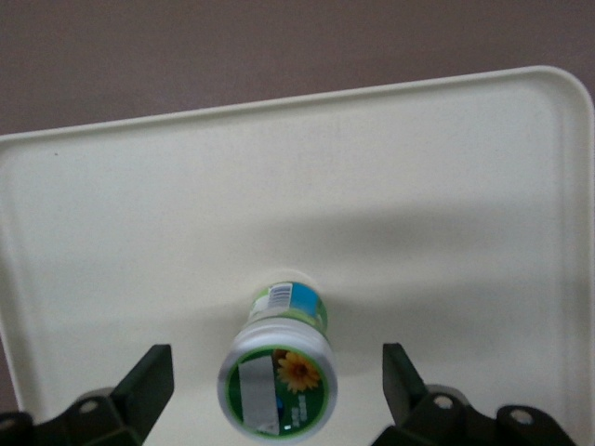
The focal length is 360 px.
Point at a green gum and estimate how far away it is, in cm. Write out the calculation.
Position in the image: (277, 382)
Edges: (219, 371), (332, 354)
Size in the image = sqrt((332 - 219)^2 + (371 - 354)^2) = 114 px
True size: about 5.1 cm
Distance from the camera = focal length * true size / size in the image = 360 * 5.1 / 114 = 16.1 cm
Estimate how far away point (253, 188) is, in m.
0.230
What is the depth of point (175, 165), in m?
0.229
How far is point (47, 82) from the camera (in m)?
0.226
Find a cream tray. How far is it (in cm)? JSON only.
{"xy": [391, 185], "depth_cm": 22.7}
